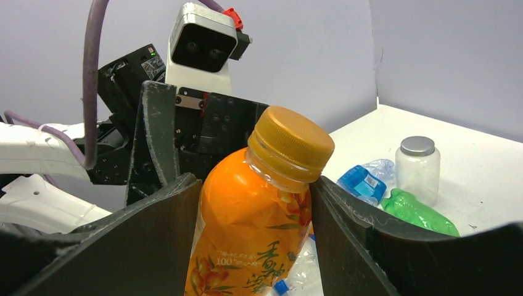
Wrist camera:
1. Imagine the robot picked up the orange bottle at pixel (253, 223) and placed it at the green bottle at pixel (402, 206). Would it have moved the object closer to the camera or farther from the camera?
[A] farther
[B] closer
A
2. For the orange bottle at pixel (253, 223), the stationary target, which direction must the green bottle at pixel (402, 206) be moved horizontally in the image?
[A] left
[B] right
A
